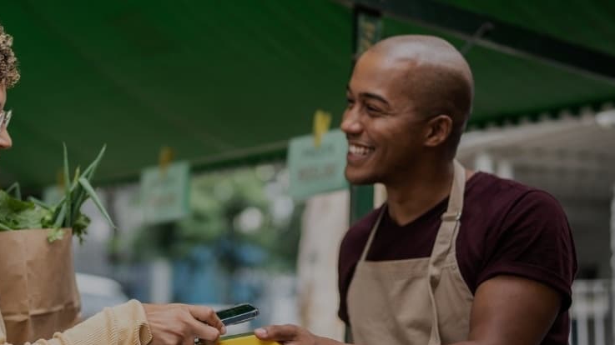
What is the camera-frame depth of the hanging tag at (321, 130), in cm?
358.0
